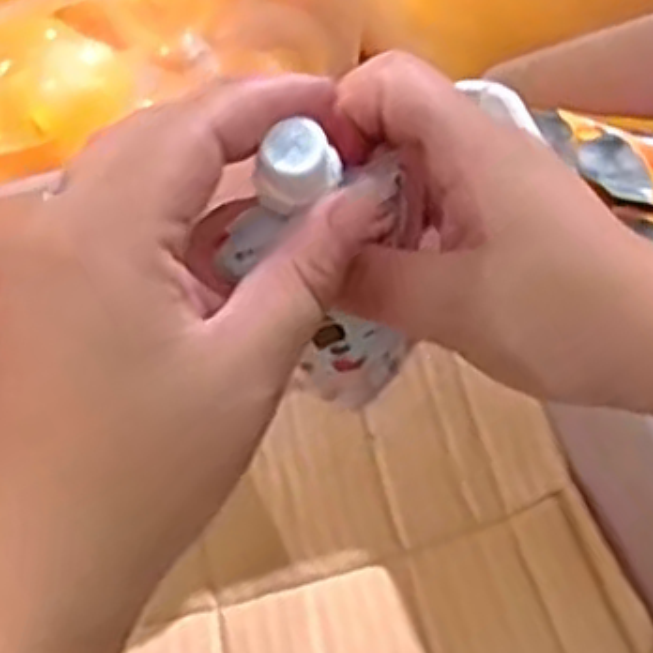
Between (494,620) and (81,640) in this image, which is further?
(494,620)

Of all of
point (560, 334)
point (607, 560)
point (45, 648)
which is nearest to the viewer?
point (45, 648)

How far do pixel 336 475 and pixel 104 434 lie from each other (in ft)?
0.881

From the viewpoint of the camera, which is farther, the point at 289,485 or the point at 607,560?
the point at 289,485

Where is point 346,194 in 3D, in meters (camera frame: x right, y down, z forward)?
(0.005, -0.030, 0.265)

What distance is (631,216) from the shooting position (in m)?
0.436

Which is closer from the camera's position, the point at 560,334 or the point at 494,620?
the point at 560,334

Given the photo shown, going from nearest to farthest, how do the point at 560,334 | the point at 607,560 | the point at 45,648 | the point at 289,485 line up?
the point at 45,648
the point at 560,334
the point at 607,560
the point at 289,485

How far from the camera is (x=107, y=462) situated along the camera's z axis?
0.241 meters

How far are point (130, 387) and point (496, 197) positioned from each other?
101mm

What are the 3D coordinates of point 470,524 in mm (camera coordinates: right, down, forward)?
(58, 79, 482)

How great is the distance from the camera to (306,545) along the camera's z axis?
19.11 inches

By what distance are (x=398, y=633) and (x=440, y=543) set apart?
0.135ft

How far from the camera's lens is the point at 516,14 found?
0.531m

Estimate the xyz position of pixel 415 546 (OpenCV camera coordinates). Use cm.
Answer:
(3.6, 8.7, 48.1)

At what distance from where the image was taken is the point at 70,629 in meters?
0.242

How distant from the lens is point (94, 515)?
0.794ft

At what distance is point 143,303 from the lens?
0.241 m

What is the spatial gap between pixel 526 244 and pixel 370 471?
23.2cm

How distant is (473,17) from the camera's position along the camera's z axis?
1.729 ft

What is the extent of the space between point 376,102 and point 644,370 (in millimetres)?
95

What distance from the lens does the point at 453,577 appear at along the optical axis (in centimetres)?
46.8

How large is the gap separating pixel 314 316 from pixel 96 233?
51mm
